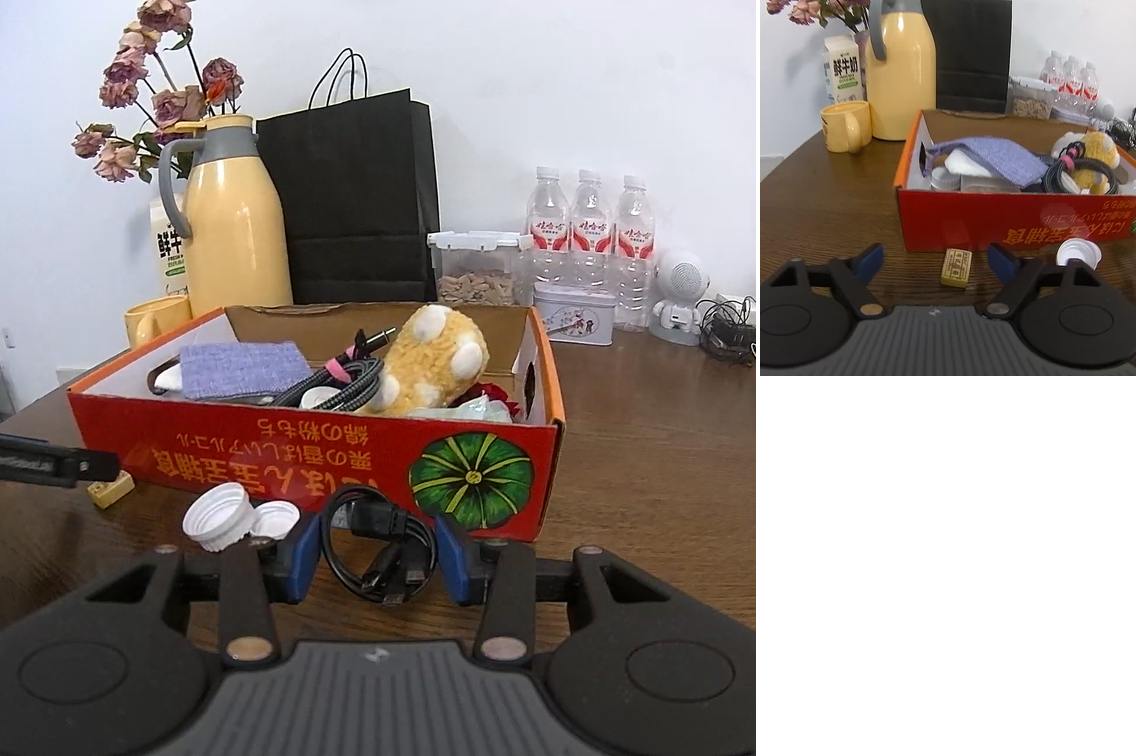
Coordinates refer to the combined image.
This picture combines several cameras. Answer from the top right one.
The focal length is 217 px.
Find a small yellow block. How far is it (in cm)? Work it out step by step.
Pixel: (956, 266)
Edge pixels: (942, 265), (969, 270)
Apparent span = √((969 - 942)² + (270 - 265)²) = 27 px
Actual span ≈ 2.2 cm
Depth = focal length × actual span / apparent span = 217 × 2.2 / 27 = 17.7 cm
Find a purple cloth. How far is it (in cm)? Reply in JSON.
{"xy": [998, 156], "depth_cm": 21.7}
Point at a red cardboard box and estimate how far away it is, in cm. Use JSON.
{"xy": [1024, 222], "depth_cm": 16.3}
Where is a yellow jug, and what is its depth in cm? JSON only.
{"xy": [902, 72], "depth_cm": 32.9}
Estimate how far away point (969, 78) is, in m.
0.449
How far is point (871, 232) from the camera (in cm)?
21.1
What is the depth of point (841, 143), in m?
0.352
